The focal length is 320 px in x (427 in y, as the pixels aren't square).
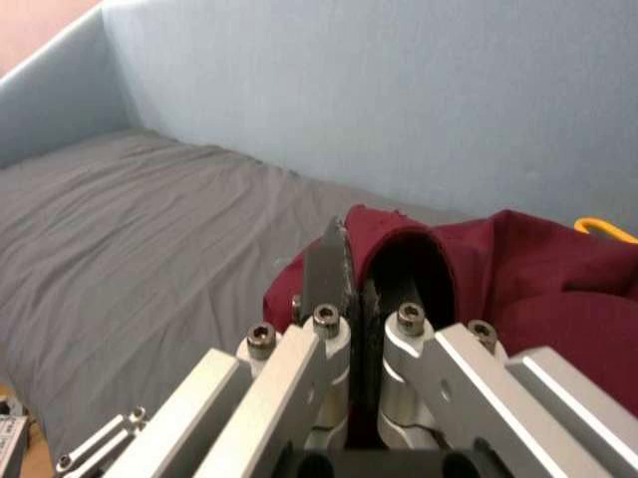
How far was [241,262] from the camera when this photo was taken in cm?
49.0

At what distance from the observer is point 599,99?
423 mm

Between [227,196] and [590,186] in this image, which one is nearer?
[590,186]

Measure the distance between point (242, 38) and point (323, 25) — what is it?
9.36 inches

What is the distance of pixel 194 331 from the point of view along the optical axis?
0.40 m

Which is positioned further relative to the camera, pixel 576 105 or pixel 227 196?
pixel 227 196

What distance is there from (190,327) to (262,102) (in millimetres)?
512

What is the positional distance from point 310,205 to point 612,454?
0.56 metres

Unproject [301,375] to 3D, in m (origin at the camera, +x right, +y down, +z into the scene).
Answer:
(-0.004, 0.023, 0.073)

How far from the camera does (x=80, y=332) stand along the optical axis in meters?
0.44

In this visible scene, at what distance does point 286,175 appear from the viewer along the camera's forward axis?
29.19 inches

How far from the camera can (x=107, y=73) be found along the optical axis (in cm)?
116.2

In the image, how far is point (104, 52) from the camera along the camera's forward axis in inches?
45.18

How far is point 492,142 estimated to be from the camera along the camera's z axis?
1.689 ft

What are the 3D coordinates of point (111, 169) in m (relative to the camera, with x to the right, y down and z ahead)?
(-0.536, -0.136, 0.834)

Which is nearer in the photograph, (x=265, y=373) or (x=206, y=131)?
(x=265, y=373)

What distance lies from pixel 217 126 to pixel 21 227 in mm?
477
